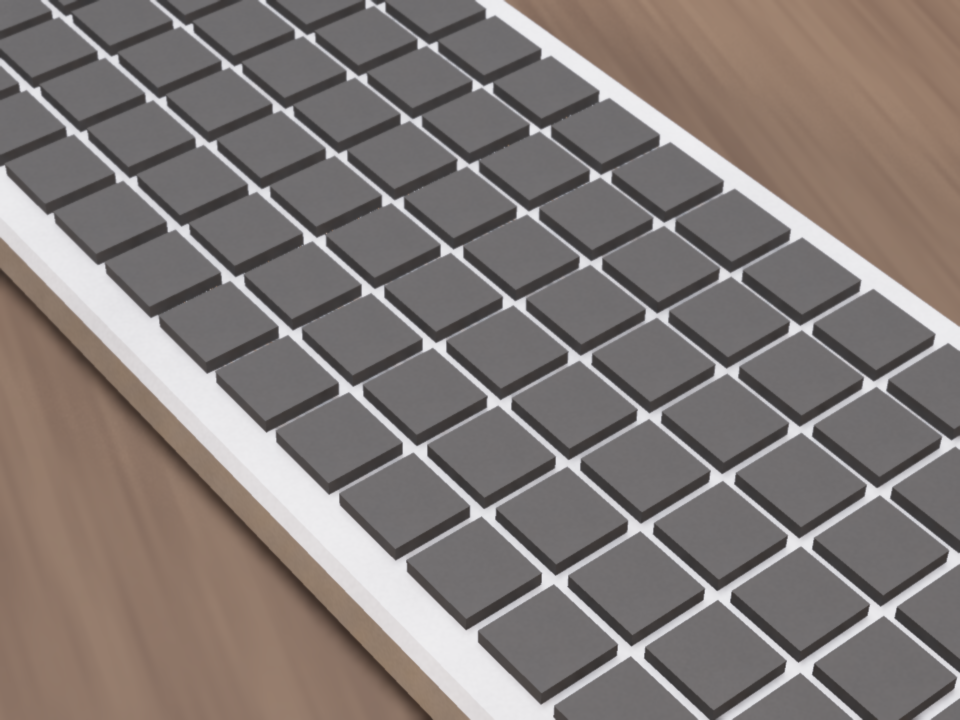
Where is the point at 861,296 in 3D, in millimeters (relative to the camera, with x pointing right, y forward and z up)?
(72, 405, 12)

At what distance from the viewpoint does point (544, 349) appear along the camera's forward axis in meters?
0.393

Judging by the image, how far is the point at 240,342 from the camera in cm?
39.4

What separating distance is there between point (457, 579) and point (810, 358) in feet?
0.275

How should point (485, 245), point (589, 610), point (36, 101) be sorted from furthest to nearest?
point (36, 101) → point (485, 245) → point (589, 610)

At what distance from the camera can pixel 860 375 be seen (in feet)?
1.279

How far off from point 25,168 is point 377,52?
0.263 ft

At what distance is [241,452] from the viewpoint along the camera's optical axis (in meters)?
0.377

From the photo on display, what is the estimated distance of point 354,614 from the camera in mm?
359

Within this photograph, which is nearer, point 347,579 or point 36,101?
point 347,579

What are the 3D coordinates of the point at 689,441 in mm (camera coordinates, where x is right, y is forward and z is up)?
(37, 379, -14)

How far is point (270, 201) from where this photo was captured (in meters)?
0.428

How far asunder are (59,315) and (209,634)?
0.081 metres

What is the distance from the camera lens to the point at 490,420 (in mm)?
380

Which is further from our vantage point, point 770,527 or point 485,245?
point 485,245

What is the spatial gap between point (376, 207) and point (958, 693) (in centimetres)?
15.3

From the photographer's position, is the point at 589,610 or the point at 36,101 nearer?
the point at 589,610

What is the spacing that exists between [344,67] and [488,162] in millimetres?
47

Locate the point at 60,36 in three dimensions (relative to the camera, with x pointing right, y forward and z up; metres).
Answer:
(-0.090, 0.463, 0.070)

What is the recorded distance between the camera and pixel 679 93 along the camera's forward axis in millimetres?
480

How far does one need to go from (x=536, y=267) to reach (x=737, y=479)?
64 millimetres

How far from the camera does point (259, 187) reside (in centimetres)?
43.1

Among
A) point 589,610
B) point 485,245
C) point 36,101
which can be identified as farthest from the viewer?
point 36,101
